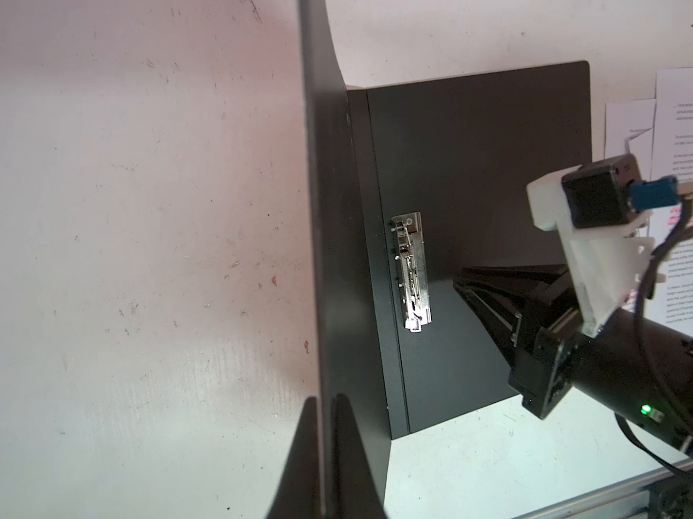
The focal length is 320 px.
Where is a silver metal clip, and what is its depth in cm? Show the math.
Pixel: (407, 224)
Edge pixels: (404, 214), (418, 331)
Size in pixels = sqrt((418 - 404)^2 + (331 - 214)^2) = 118 px
Real size: about 10.5 cm
Distance = focal length * real size / size in pixels = 320 * 10.5 / 118 = 28.5 cm
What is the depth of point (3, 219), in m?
0.223
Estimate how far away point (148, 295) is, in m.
0.250
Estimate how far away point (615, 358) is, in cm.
19.0
